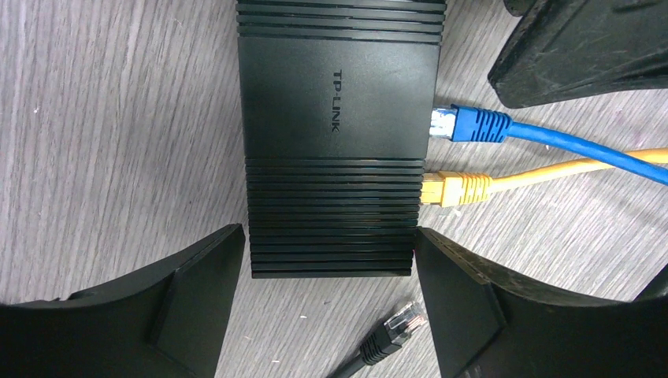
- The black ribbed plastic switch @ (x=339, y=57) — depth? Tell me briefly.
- Its depth is about 10.7 centimetres.
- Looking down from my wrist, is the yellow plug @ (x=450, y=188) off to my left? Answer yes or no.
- no
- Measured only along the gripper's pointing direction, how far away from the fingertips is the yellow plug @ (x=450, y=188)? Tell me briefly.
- Looks like 0.7 centimetres.
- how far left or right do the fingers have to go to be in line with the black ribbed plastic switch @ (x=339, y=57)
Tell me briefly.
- Around 0.5 centimetres to the right.
